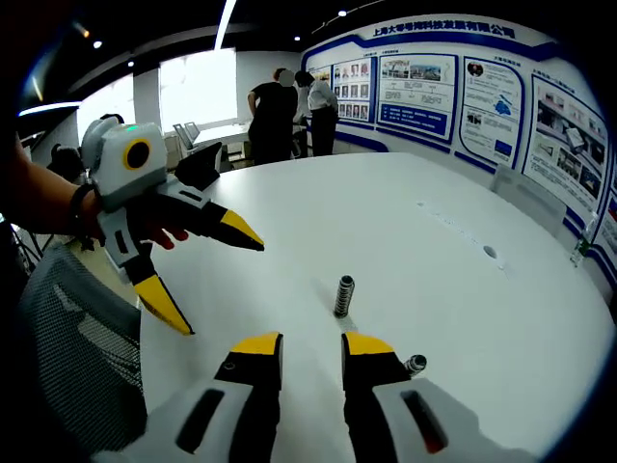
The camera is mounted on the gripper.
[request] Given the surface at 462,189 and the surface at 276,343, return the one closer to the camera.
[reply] the surface at 276,343
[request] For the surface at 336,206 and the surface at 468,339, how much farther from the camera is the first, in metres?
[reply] 0.250m
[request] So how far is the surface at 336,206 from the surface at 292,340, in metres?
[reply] 0.297m
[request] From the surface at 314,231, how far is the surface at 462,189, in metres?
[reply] 0.627m
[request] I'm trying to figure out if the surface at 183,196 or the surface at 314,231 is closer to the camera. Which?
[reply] the surface at 183,196
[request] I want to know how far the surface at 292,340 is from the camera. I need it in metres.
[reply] 0.189m
